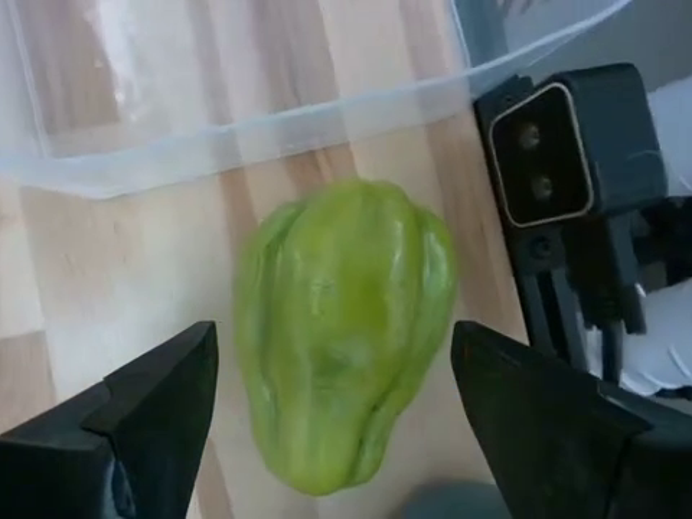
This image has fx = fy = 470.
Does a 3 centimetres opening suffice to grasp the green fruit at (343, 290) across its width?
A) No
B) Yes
A
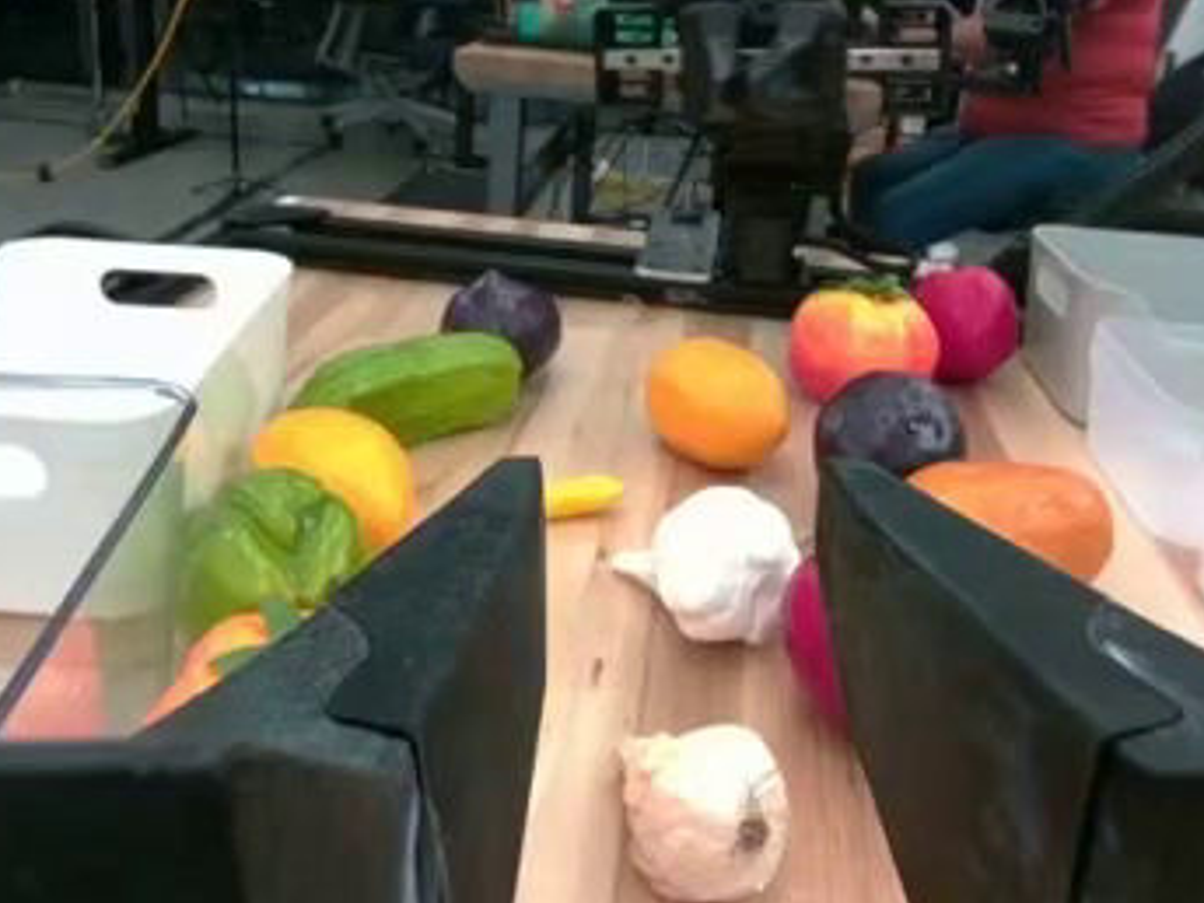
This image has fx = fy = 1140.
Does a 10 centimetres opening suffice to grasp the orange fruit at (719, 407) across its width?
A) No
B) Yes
B
